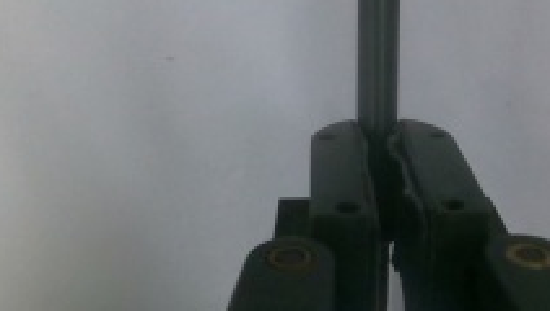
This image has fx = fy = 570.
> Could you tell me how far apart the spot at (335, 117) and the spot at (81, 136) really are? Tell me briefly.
Straight line: 6.6 cm.
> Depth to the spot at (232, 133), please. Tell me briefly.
Roughly 14.5 cm from the viewpoint.
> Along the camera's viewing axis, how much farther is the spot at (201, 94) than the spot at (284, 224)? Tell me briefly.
It's 6.3 cm deeper.
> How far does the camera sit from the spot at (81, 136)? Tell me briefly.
The spot at (81, 136) sits about 15.2 cm away.
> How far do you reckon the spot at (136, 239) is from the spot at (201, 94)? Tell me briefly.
About 4.1 cm apart.
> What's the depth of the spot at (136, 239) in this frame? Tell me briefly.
It's roughly 15.0 cm from the lens.
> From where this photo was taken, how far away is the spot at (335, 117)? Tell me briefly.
The camera is 14.1 cm from the spot at (335, 117).
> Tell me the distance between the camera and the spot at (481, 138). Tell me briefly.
I'd estimate 13.5 cm.
